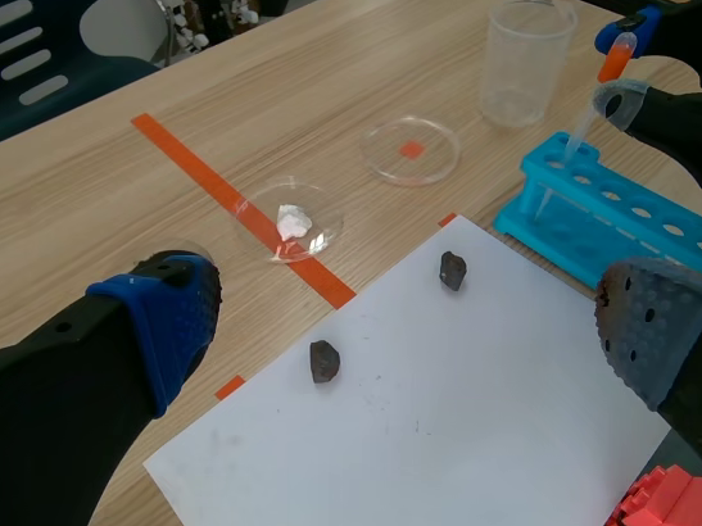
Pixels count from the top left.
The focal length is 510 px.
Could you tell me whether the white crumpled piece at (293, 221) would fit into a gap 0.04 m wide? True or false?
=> True.
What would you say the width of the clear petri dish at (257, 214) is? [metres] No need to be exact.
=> Roughly 0.09 m.
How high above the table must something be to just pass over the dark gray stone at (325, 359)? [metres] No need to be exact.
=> Roughly 0.02 m.
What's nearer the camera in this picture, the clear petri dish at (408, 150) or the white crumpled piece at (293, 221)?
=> The white crumpled piece.
